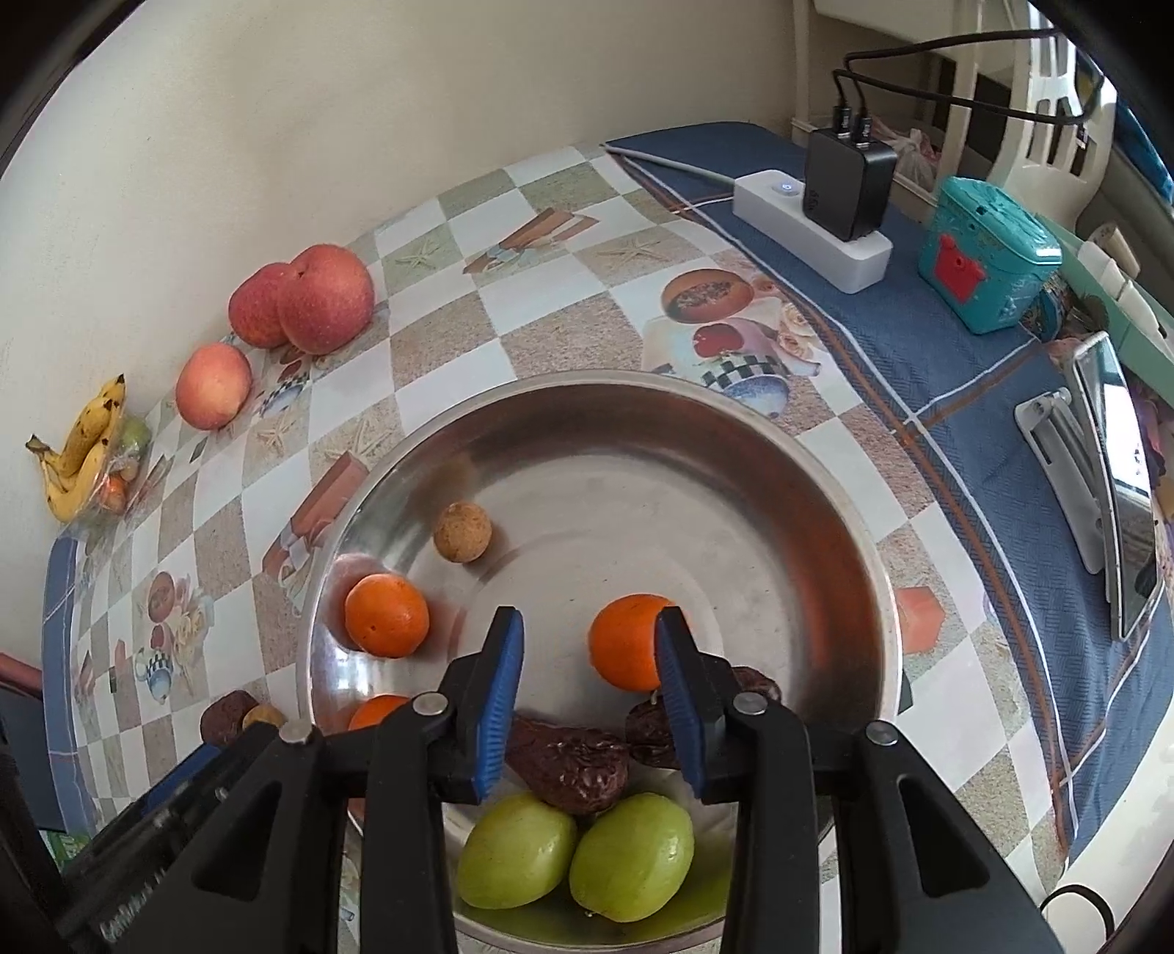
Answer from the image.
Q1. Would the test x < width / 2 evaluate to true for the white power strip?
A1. no

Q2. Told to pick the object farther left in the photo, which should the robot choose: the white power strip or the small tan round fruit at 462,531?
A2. the small tan round fruit

